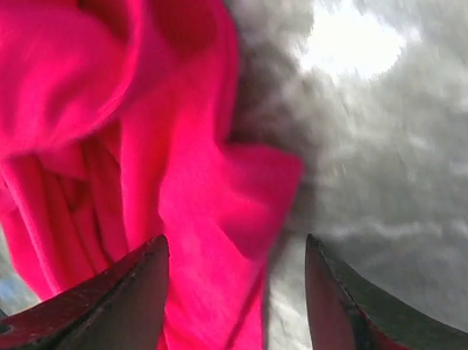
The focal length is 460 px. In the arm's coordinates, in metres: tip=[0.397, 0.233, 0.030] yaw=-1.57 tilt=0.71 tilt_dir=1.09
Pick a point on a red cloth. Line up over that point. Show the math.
Red cloth: pixel (80, 104)
Where the gripper would land: (234, 248)
Error right in the image ≈ -0.037 m
Error up in the image ≈ 0.047 m
Image right, in the arm's axes = (cos(yaw), sin(yaw)) = (cos(-1.57), sin(-1.57)) = (0.001, -1.000)
Image up, in the arm's axes = (-sin(yaw), cos(yaw)) = (1.000, 0.001)
Move = error right × image right + error up × image up = -0.037 × (0.001, -1.000) + 0.047 × (1.000, 0.001) = (0.047, 0.037) m
New position = tip + move = (0.397, 0.233) + (0.047, 0.037) = (0.444, 0.270) m
Distance to move = √(0.047² + 0.037²) = 0.060 m
Lined up before the move (within 0.02 m)? 0.060 ≥ 0.02, so no
